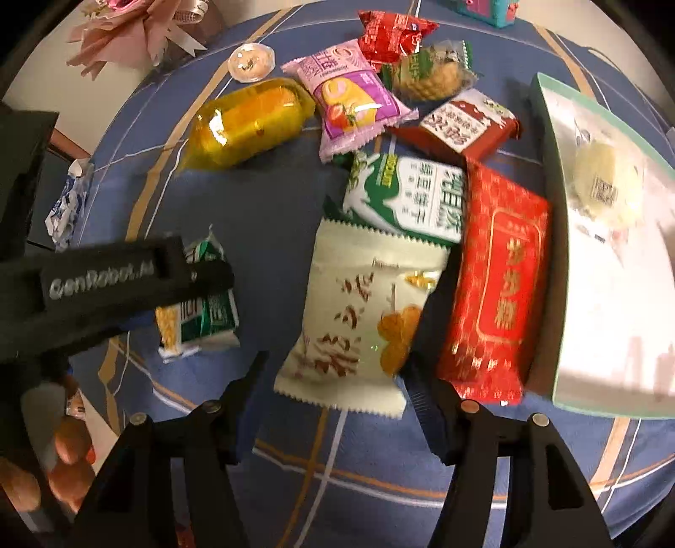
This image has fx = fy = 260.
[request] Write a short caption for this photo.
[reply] A black gripper reaches for a wrapped snack among colourful packets on a blue striped tablecloth.
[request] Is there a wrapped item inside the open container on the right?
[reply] Yes, a pale wrapped item is inside it.
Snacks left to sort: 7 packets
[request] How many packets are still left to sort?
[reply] There are 7 packets left to sort.
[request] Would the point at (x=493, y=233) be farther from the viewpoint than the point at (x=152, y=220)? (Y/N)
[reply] N.
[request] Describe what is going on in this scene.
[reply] A black robotic gripper is positioned over a blue tablecloth with crossing tan and white stripes, its two fingers on either side of a cream-coloured snack packet. Other wrapped snacks in red, green, purple and yellow lie around it. On the right is a light-coloured box or tray with a pale wrapped item inside.
